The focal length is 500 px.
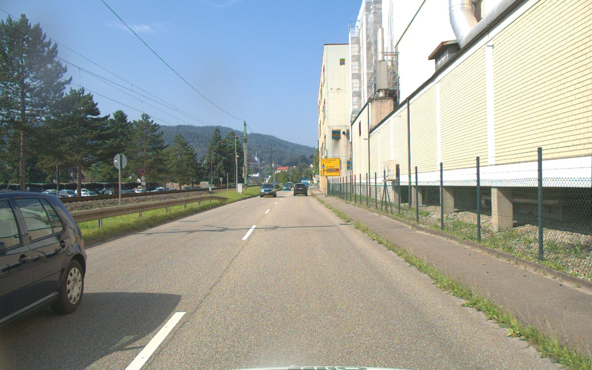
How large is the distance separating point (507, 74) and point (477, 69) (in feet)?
6.19

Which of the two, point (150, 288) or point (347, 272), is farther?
point (347, 272)

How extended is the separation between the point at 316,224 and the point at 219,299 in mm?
12562

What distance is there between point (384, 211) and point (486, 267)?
13457 mm

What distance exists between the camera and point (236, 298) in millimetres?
6782

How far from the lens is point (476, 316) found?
589 centimetres

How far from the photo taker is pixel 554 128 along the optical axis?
9447 millimetres

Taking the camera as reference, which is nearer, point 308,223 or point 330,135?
point 308,223

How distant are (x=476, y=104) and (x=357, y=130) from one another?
3417 centimetres

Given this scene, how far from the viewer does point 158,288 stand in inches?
290

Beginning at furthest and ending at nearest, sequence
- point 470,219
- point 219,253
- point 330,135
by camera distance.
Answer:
point 330,135
point 470,219
point 219,253

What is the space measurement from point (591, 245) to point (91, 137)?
55608 mm

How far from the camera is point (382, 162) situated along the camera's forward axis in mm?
31415

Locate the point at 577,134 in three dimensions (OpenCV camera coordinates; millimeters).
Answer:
(4805, -780, 8643)

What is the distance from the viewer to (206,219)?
70.2 ft

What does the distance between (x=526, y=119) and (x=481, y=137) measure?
8.89 ft

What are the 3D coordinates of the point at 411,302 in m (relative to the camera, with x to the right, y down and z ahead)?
(1.47, 1.53, 6.62)

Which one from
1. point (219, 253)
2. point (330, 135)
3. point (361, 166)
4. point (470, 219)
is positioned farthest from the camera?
point (330, 135)

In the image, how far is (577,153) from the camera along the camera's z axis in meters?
8.66

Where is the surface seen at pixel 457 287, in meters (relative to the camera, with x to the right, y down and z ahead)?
(2.24, 1.44, 7.12)

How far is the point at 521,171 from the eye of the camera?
11.0 meters

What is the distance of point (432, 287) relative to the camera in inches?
299

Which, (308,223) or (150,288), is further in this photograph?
(308,223)
